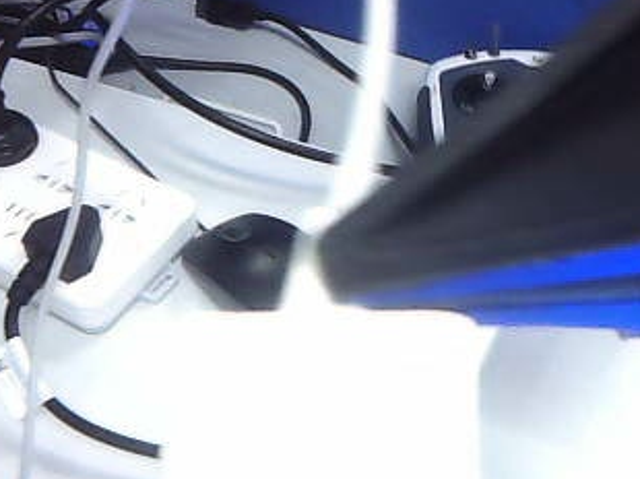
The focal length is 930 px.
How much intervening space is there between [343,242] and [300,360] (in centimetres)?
3.4

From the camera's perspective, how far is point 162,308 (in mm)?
521

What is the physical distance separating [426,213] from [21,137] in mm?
465

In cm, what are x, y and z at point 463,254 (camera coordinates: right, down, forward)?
(1.8, 0.2, 11.7)

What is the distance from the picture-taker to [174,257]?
537mm

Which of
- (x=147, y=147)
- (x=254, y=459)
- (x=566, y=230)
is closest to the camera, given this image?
(x=254, y=459)

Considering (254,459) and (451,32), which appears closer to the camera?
(254,459)

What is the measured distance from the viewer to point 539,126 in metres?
0.125

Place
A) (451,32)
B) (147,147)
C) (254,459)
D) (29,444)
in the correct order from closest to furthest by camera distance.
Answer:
(254,459) < (29,444) < (147,147) < (451,32)

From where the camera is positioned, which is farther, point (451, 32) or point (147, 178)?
point (451, 32)

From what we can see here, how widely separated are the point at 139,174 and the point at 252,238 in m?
0.083

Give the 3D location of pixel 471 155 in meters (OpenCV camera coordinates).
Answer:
(0.020, -0.011, 0.125)

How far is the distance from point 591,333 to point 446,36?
0.282 m

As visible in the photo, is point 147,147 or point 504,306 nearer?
point 504,306

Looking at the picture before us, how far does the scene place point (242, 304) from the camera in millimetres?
493

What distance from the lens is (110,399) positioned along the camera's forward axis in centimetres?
48.1

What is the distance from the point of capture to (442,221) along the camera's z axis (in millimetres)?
121

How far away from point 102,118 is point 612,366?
1.181 ft

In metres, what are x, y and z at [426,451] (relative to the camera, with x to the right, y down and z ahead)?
(0.010, 0.019, 0.084)

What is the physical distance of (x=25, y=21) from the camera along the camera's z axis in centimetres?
51.5

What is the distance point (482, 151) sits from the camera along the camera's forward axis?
0.125 metres

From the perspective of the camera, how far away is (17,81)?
0.638m

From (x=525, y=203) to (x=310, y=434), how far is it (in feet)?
0.166
